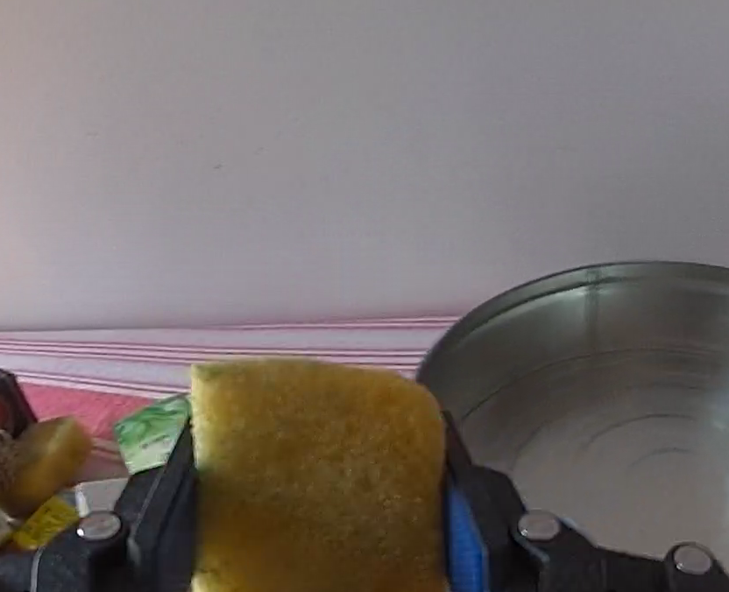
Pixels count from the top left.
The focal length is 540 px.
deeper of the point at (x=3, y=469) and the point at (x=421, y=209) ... The point at (x=421, y=209).
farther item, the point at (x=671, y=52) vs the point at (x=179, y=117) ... The point at (x=179, y=117).
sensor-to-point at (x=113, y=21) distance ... 0.359 m.
